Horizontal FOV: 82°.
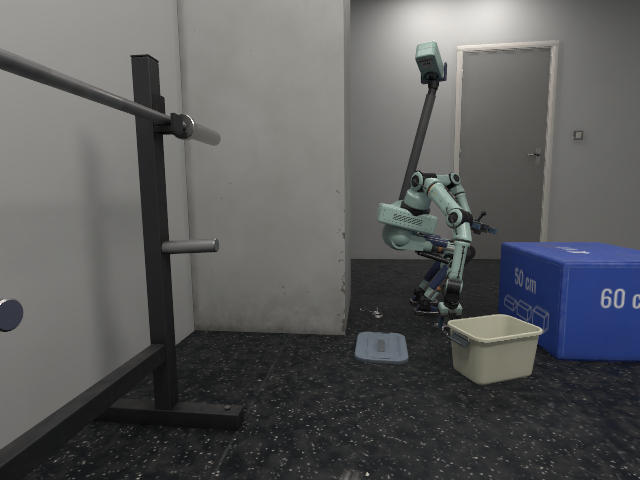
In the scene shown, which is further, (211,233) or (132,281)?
(211,233)

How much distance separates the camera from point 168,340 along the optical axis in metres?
1.053

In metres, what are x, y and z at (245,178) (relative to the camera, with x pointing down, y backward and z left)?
(-0.285, -1.718, 0.345)

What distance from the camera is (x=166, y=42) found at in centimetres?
158.0

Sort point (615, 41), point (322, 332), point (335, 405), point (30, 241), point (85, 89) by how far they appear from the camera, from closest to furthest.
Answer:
1. point (85, 89)
2. point (30, 241)
3. point (335, 405)
4. point (322, 332)
5. point (615, 41)

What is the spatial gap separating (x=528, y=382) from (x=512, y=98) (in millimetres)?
3082

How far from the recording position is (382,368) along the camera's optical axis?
1420 millimetres

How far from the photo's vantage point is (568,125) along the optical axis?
3485 mm

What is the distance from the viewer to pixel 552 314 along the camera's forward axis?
1490 millimetres

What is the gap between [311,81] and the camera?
1631 mm

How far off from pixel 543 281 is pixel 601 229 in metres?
2.677

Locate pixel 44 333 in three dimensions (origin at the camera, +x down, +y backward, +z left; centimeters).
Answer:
(24.8, -98.4, 73.0)

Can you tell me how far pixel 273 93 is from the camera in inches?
65.23

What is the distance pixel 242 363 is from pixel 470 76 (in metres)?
3.392

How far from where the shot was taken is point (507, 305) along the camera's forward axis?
1921 millimetres

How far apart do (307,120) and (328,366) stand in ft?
3.442

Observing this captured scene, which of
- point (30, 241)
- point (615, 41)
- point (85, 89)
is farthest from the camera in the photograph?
point (615, 41)

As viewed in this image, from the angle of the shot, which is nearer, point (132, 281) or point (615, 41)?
point (132, 281)

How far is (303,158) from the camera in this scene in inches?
65.95

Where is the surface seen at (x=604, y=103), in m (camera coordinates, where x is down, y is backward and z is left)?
(-1.261, -3.427, -2.627)

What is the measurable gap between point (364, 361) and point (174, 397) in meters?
0.715

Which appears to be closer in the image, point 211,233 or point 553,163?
point 211,233

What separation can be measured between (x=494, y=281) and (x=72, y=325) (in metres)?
2.673
